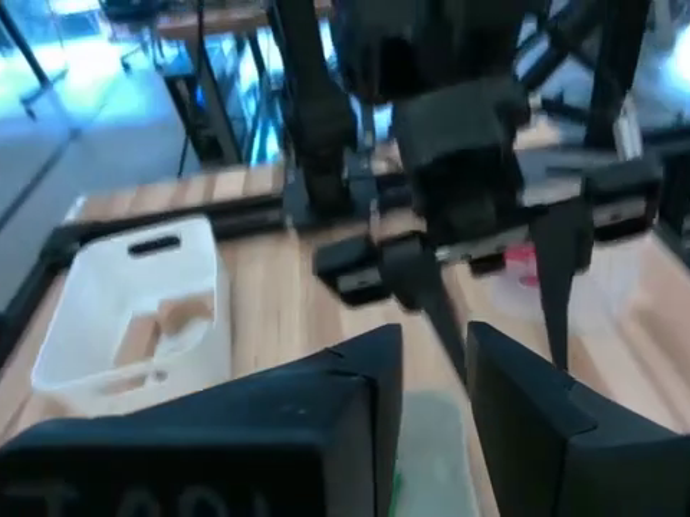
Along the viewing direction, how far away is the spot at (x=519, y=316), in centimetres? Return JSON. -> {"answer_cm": 44.9}
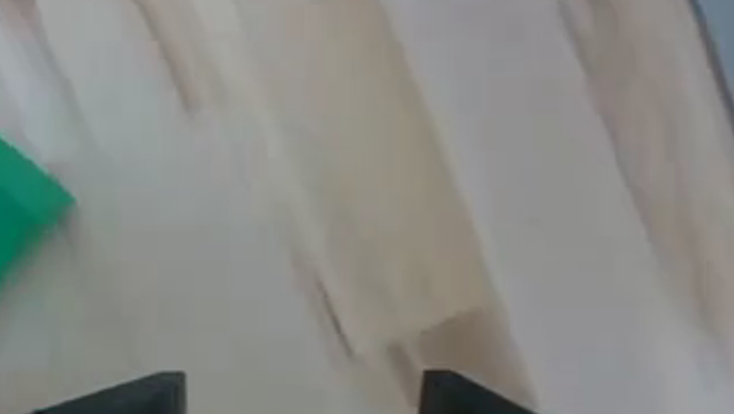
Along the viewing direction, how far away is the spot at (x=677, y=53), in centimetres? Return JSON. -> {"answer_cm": 21.0}
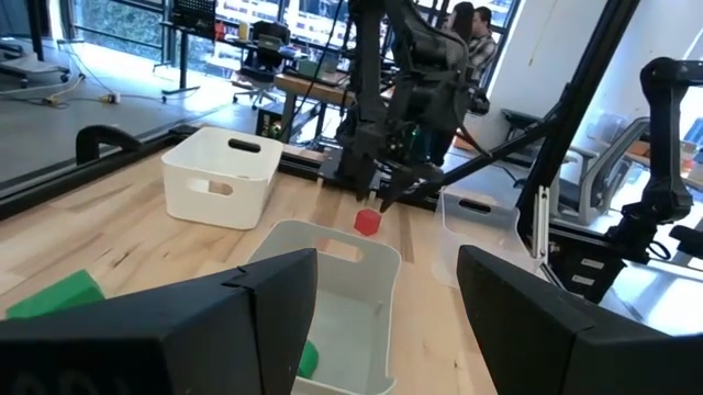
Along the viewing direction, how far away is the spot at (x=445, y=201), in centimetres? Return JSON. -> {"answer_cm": 66.4}
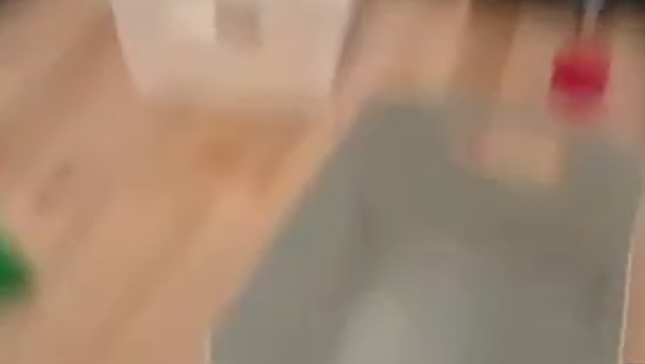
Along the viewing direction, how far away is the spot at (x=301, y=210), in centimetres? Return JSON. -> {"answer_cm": 30.7}
